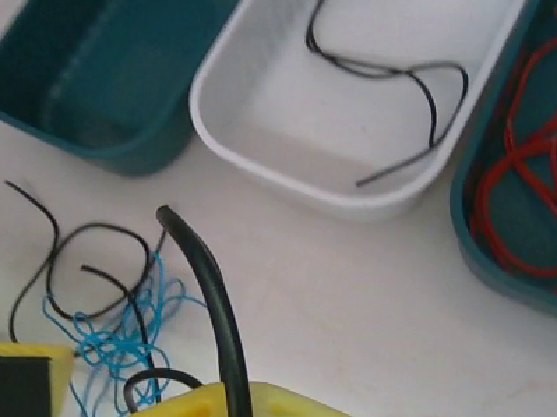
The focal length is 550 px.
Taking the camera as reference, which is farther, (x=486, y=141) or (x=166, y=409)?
(x=486, y=141)

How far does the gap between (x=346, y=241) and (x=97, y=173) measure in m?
0.199

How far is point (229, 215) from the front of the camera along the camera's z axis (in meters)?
0.385

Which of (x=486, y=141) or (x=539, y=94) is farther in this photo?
(x=539, y=94)

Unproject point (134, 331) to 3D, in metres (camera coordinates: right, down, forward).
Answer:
(-0.098, 0.083, 0.365)

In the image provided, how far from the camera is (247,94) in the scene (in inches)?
15.81

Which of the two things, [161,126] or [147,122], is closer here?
[161,126]

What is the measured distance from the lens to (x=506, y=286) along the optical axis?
28.2 centimetres

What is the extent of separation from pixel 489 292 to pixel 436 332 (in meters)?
0.040

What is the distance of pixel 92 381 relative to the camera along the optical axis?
357 millimetres

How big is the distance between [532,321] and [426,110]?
151 mm

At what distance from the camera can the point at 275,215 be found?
1.242ft

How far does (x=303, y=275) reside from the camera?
0.360 metres

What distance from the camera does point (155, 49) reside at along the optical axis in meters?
0.447

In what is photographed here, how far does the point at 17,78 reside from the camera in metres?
0.412

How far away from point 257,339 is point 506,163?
19.0 cm

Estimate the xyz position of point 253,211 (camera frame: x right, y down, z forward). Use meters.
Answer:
(-0.018, 0.002, 0.382)

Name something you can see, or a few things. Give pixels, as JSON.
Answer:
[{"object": "dark teal tray", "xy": [70, 140]}, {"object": "loose black cable", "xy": [316, 16]}, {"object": "held black cable", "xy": [210, 300]}, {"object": "white tray", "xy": [321, 182]}]
